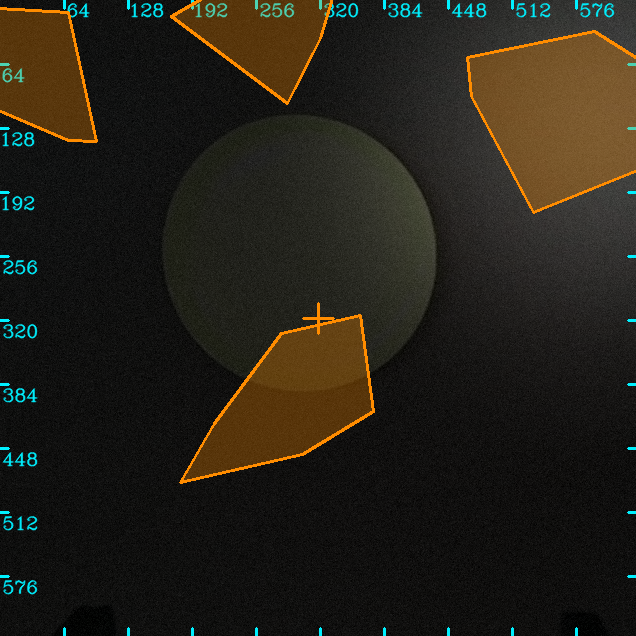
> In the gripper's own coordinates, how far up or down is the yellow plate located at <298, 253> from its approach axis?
8.9 cm up
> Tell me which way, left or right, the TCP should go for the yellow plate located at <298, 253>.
left
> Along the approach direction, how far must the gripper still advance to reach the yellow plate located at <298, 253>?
36.8 cm
